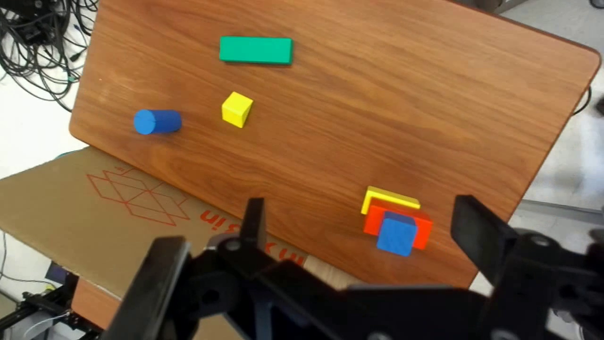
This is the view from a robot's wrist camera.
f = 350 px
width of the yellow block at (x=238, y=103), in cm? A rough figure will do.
~3 cm.
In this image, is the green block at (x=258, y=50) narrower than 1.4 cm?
No.
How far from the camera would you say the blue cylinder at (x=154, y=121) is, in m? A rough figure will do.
~0.41 m.
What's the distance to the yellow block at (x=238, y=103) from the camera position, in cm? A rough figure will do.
~44 cm.
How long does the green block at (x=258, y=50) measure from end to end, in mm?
~92 mm.
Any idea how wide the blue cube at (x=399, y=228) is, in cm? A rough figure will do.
~3 cm.
